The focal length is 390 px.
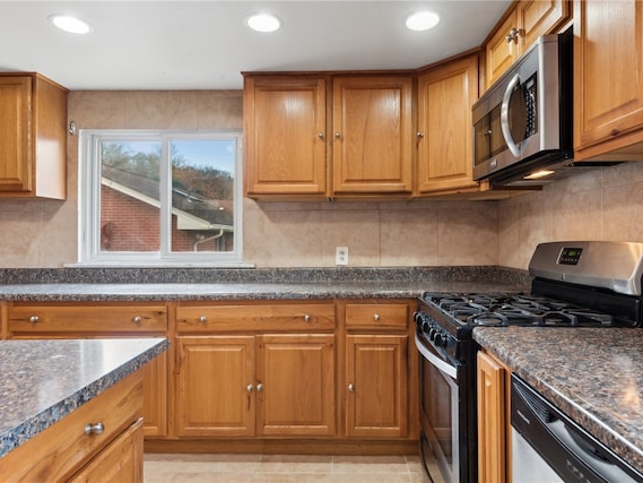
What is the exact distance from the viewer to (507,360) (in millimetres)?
983

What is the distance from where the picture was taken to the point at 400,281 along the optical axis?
8.26ft

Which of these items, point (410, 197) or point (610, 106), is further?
point (410, 197)

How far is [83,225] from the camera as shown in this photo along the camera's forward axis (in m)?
2.74

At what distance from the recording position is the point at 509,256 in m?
2.37

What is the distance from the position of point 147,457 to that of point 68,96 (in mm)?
2317

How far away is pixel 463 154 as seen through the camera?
2029mm

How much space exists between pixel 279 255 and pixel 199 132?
987 millimetres

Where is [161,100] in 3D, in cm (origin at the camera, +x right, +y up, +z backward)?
(-106, 94, -267)

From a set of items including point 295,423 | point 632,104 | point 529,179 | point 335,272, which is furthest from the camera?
point 335,272

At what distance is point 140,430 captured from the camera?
1.04m

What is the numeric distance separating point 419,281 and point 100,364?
196 centimetres

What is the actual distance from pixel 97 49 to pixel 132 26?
1.19 ft

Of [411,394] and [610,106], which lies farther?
[411,394]

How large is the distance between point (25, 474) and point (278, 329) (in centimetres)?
141

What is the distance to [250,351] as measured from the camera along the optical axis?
2.05m

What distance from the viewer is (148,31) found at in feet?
6.21

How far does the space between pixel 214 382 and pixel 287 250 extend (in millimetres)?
936

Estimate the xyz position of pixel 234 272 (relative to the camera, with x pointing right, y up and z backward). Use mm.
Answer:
(-559, -197, -2579)

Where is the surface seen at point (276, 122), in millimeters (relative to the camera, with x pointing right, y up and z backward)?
(-256, 679, -2273)

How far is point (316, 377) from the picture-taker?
204cm

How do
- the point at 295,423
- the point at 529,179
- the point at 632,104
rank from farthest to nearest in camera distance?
1. the point at 295,423
2. the point at 529,179
3. the point at 632,104

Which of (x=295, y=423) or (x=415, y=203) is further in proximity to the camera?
(x=415, y=203)
